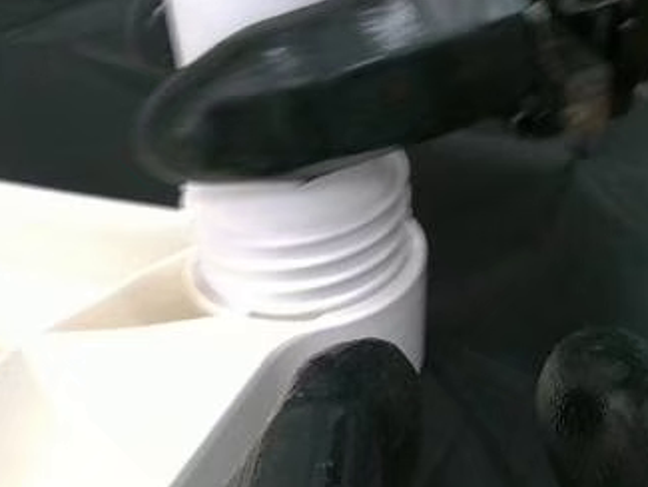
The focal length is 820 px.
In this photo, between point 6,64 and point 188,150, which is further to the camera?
point 6,64

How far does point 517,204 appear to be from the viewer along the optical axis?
28.5cm

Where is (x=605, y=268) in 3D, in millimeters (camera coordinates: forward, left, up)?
(247, -89, -8)

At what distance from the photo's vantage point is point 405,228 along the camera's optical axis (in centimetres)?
18.9

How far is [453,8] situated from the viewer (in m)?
0.132

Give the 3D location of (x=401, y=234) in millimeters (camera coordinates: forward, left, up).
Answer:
(185, -18, 2)

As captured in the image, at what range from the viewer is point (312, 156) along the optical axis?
0.140 metres

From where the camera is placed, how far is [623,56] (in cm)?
14.1

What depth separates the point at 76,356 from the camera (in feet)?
0.596

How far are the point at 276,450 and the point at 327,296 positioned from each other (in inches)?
3.99

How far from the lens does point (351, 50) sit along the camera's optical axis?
131mm

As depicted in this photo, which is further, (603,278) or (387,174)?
(603,278)

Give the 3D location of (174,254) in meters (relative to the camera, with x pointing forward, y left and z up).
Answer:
(0.204, 0.036, -0.003)

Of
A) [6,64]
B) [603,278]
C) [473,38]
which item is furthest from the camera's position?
[6,64]

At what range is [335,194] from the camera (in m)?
0.164

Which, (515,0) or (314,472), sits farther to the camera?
(515,0)

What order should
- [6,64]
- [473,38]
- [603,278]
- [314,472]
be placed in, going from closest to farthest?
[314,472] < [473,38] < [603,278] < [6,64]

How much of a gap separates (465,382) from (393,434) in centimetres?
13.7

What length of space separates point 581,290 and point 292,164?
5.14 inches

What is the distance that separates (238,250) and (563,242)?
0.132 metres

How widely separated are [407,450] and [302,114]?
0.067 m

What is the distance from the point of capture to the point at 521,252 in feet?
0.850

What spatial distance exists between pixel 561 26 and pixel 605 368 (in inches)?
2.92
